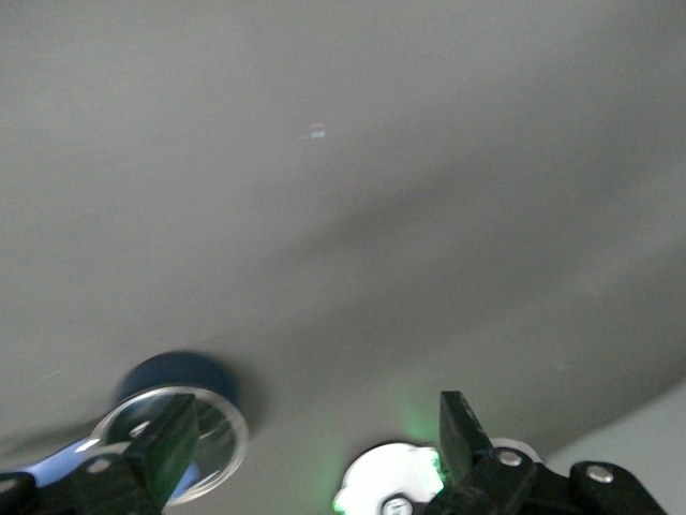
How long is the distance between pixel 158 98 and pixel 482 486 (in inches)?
18.69

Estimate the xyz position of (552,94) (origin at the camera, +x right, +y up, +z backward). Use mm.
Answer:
(276, 223, -551)

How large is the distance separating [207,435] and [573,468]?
53.0cm

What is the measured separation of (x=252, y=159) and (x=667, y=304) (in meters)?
0.774

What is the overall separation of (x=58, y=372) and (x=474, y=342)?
0.590 meters

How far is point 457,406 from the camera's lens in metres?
0.134

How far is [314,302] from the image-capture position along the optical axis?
1.882 feet

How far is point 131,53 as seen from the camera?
0.420 m

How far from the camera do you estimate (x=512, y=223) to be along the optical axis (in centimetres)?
60.9

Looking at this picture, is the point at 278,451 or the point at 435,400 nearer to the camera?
the point at 278,451

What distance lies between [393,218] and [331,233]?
87 mm

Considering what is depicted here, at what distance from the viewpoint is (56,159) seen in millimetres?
437

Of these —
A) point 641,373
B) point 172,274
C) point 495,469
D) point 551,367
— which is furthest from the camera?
point 641,373

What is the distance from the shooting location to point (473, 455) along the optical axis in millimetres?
113

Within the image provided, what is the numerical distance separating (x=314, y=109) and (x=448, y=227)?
0.800ft

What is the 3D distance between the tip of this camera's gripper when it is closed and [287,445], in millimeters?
544

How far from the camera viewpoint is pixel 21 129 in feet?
1.379

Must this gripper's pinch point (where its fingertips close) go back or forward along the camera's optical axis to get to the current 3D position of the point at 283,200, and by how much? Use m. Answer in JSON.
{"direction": "forward", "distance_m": 0.349}

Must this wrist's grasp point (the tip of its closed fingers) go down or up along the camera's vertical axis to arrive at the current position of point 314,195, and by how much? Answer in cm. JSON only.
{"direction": "up", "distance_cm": 14.5}

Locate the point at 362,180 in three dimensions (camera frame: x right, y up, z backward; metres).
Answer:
(0.021, 0.103, -0.529)

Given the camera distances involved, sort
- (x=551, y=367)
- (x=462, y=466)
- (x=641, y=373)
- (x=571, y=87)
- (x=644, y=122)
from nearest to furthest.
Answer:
(x=462, y=466) → (x=571, y=87) → (x=644, y=122) → (x=551, y=367) → (x=641, y=373)

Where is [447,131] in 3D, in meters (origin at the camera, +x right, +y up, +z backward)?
(0.130, 0.168, -0.534)

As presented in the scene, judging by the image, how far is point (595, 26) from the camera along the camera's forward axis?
20.94 inches

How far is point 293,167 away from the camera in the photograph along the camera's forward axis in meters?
0.502

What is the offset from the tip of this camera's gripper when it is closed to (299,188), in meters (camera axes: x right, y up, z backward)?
(-0.047, 0.153, -0.349)

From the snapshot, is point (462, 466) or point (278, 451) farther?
point (278, 451)

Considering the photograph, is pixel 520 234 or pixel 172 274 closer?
pixel 172 274
